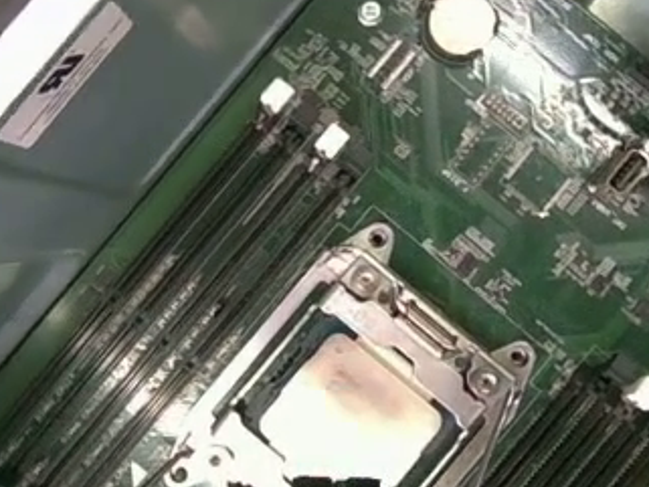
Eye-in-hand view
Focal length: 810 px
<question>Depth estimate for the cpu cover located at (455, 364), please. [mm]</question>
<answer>244 mm</answer>
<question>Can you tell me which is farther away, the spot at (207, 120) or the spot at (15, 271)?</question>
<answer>the spot at (207, 120)</answer>
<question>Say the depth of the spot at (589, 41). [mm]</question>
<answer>247 mm</answer>
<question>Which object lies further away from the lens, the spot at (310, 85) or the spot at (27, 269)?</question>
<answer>the spot at (310, 85)</answer>
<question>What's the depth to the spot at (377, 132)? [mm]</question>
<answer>246 mm</answer>
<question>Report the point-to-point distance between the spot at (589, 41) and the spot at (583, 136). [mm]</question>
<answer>30 mm</answer>
